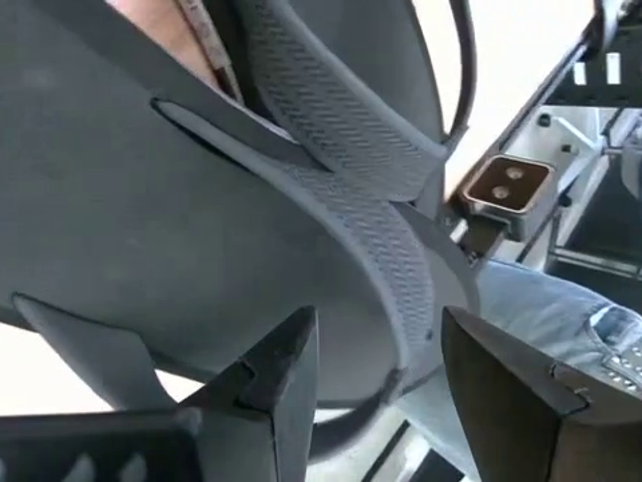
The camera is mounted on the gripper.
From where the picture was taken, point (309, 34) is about 13 centimeters away.
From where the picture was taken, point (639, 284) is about 232 centimeters away.
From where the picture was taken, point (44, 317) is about 13 centimeters away.
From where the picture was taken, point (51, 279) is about 12 centimeters away.
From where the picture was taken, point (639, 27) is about 53 centimeters away.
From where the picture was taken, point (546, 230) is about 261 centimeters away.
